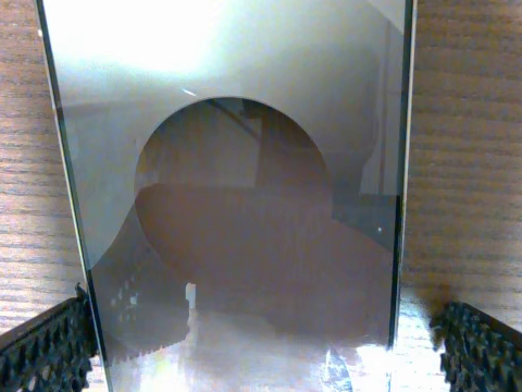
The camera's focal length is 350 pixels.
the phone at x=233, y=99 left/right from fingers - left by 9 millimeters
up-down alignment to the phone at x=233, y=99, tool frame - up by 58 millimeters
